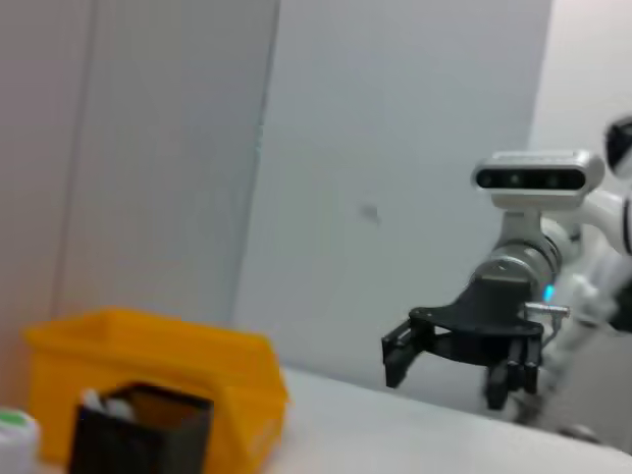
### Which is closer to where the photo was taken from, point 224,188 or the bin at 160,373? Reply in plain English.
The bin at 160,373 is closer to the camera.

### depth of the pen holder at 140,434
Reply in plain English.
Maybe 41.0 centimetres.

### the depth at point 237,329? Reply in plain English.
Looks like 101.5 centimetres.

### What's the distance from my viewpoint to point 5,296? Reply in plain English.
54.3 centimetres or so.

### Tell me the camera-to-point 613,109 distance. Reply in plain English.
It's roughly 218.5 centimetres from the lens.

